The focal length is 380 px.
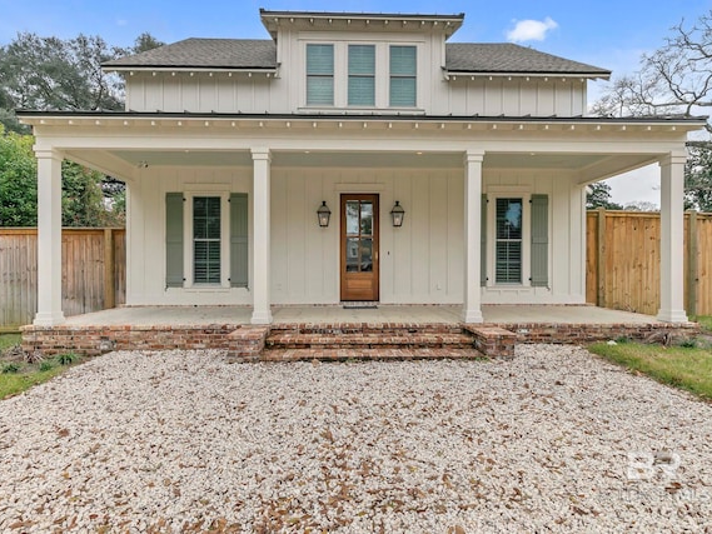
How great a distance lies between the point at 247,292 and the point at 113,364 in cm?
279

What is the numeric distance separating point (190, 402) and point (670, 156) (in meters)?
7.10

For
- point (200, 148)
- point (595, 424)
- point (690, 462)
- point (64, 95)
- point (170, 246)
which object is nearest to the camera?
point (690, 462)

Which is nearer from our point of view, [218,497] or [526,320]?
[218,497]

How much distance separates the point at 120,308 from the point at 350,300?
432 cm

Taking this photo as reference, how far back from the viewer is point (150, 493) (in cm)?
216

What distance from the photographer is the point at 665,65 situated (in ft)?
41.4

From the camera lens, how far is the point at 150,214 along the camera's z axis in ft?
23.4

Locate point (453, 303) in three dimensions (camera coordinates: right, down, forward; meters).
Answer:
(1.90, 0.71, 7.37)

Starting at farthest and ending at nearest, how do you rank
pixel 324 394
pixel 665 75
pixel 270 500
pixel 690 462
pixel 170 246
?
1. pixel 665 75
2. pixel 170 246
3. pixel 324 394
4. pixel 690 462
5. pixel 270 500

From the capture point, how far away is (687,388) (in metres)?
3.86

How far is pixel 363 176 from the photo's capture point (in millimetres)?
7287

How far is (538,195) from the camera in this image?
7.43 m

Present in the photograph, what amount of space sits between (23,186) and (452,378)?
9.96m

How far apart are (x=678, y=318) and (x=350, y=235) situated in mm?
5353

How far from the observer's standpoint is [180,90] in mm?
7228

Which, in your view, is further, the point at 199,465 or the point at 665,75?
the point at 665,75

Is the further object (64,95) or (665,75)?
(64,95)

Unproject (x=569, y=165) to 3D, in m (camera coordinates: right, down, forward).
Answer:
(4.02, -1.91, 7.13)

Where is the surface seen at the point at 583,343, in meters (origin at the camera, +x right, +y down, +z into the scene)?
(3.35, 1.12, 5.58)

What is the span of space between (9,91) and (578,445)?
902 inches

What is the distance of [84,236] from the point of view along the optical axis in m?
7.07

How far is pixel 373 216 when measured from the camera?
736cm
